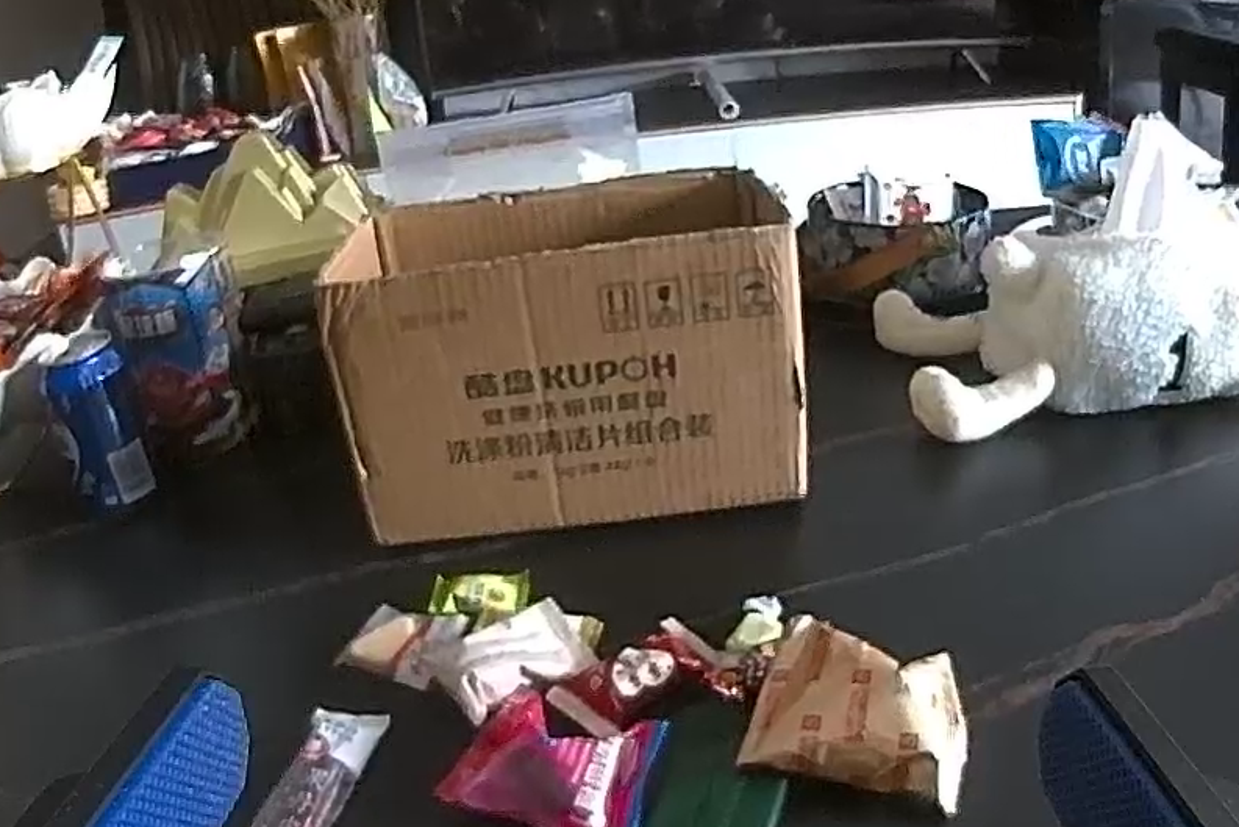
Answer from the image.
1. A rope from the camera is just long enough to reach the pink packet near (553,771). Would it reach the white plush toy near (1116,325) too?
No
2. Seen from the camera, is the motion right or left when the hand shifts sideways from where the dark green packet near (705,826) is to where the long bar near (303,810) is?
Left
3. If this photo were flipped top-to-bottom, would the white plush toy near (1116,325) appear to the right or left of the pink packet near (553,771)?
Right
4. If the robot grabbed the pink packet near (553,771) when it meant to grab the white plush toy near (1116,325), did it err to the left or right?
Left
